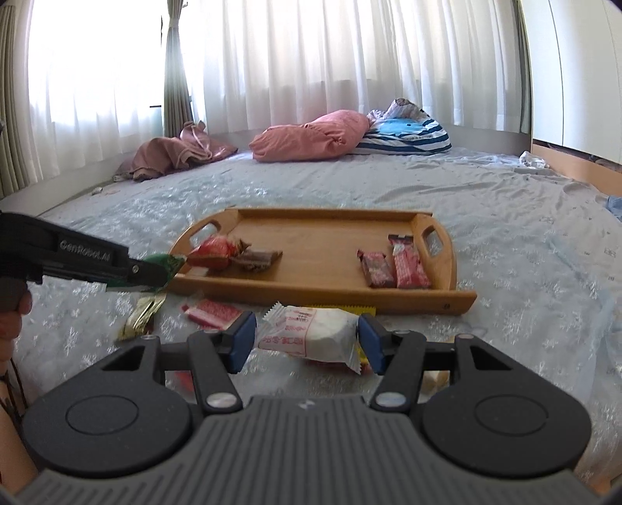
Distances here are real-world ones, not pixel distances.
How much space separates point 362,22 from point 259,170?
1.23m

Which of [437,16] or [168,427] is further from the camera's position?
[437,16]

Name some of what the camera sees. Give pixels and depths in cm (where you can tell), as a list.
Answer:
- tray (331, 301)
- gold packet (142, 315): 27.1 cm
- white snack packet (315, 334): 13.2 cm
- pink-red packet (212, 313): 28.2 cm

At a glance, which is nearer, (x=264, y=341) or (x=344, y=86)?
(x=264, y=341)

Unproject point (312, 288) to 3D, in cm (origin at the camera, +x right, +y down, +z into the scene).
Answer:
(0.5, 4.0, 28.5)

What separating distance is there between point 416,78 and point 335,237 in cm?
156.4

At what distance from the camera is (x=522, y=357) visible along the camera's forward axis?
0.19 m

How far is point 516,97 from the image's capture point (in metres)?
1.30

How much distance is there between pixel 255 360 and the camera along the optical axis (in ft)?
0.74

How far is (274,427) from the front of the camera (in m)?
0.05

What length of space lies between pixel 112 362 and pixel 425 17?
2020 millimetres

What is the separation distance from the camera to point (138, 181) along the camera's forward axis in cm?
122.4

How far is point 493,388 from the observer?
0.05 meters

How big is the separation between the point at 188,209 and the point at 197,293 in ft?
1.16

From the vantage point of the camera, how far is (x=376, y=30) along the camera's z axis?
1365 mm

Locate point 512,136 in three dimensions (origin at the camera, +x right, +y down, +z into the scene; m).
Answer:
(1.307, -0.710, 1.412)

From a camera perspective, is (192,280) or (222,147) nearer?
(192,280)

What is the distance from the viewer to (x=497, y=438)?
1.49 inches
